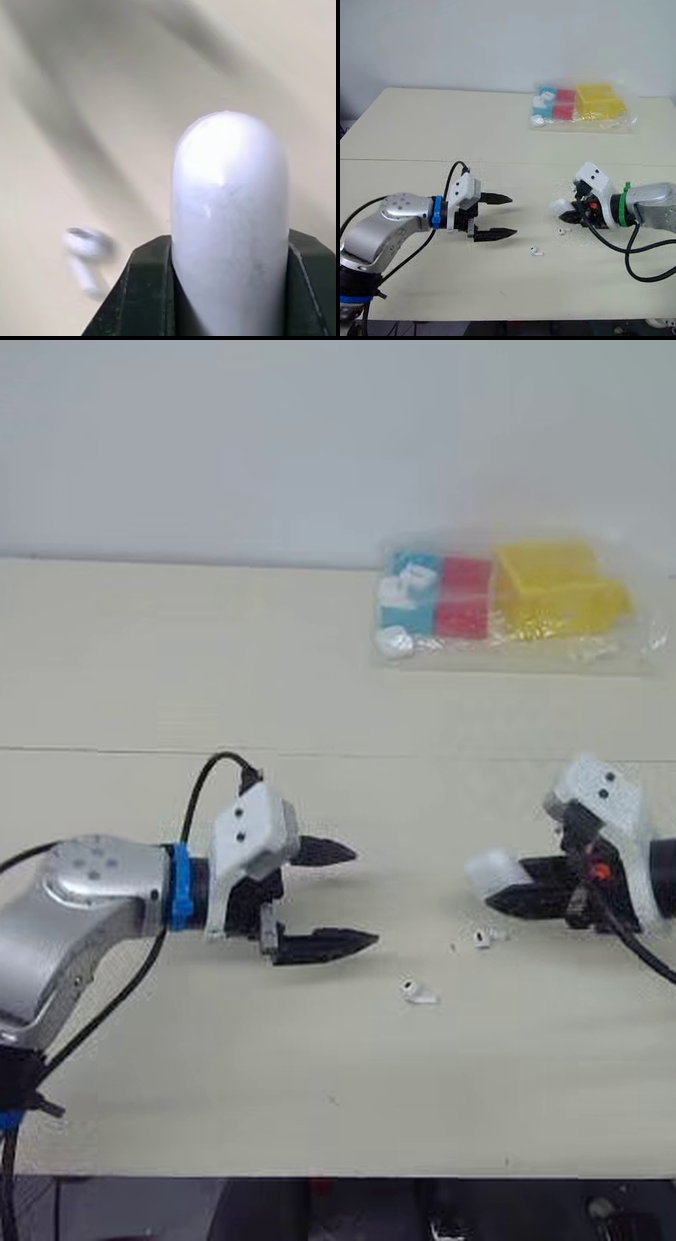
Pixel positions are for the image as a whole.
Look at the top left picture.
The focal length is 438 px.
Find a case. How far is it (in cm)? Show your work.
Pixel: (229, 233)
Edges: (171, 251), (287, 251)
Apparent size = 287 − 171 = 116 px
Physical size ≈ 2.0 cm
Depth = focal length × physical size / apparent size = 438 × 2.0 / 116 = 7.6 cm
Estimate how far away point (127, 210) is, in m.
0.201
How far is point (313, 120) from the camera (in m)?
0.194
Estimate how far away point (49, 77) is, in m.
0.241
